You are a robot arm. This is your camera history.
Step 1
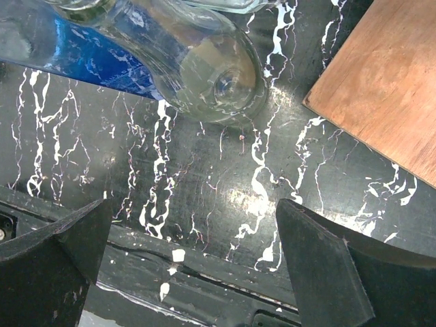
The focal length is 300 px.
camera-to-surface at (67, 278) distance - 9.3 centimetres
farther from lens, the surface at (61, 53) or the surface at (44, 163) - the surface at (44, 163)
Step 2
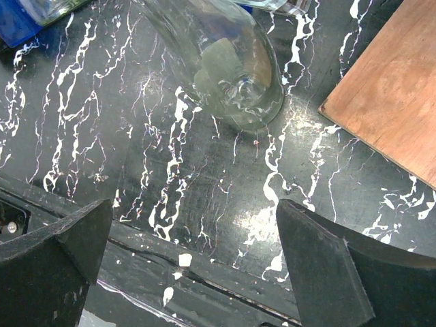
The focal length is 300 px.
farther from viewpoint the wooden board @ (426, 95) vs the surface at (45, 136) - the surface at (45, 136)
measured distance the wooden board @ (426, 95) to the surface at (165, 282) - 38.5 centimetres
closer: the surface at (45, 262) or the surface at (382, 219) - the surface at (45, 262)
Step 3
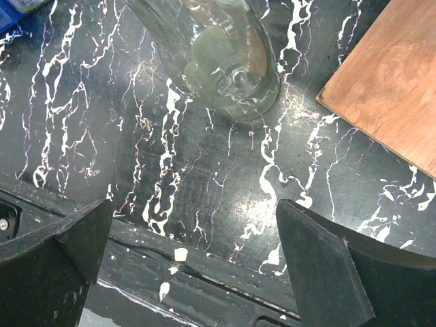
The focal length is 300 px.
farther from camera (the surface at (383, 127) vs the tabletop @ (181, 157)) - the tabletop @ (181, 157)
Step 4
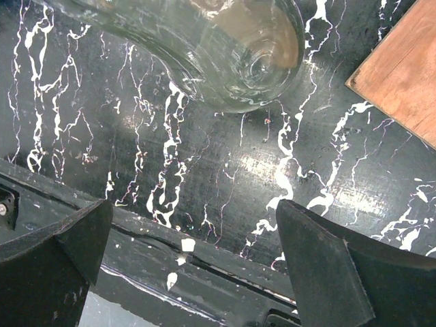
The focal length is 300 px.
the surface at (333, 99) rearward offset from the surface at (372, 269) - 22.2 centimetres
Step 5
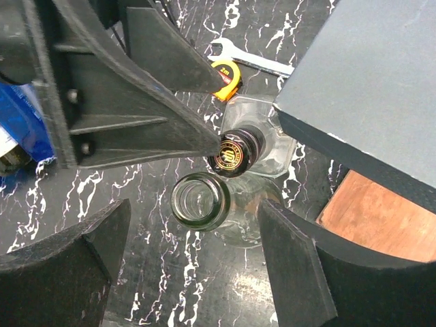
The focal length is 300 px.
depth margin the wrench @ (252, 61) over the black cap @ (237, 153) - 29.1 centimetres
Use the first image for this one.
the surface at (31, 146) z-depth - 44.6 centimetres
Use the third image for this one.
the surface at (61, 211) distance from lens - 44.7 centimetres
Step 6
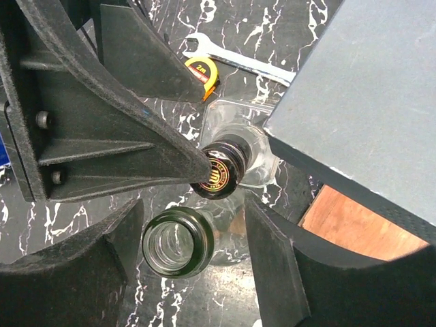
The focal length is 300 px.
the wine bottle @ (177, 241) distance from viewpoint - 12.8 centimetres
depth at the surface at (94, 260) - 7.5 centimetres
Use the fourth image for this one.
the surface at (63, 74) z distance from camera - 37.2 centimetres
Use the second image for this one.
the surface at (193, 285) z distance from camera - 39.9 centimetres
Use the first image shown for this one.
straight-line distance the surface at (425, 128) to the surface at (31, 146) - 52.5 centimetres
